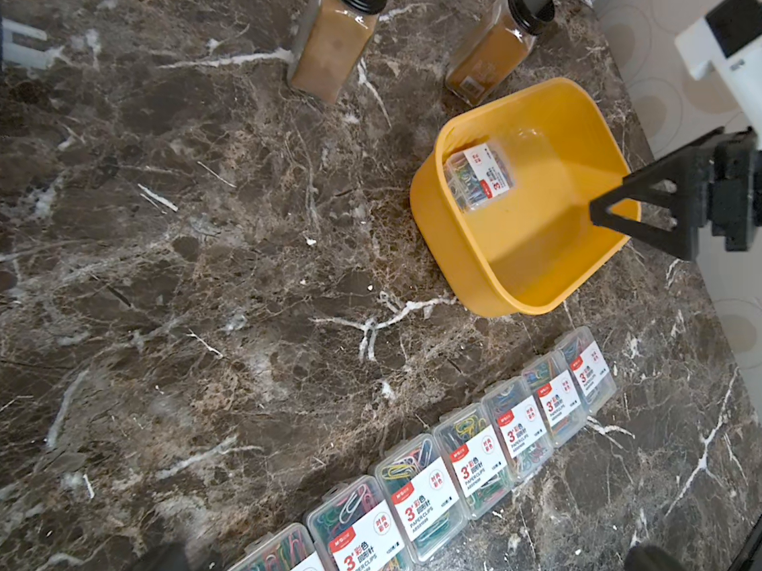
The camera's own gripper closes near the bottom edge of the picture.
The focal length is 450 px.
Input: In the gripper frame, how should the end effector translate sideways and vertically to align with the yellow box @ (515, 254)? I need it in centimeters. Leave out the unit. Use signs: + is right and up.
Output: 10.9, -6.6
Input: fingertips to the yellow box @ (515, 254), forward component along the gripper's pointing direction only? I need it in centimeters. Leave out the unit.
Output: 35.9
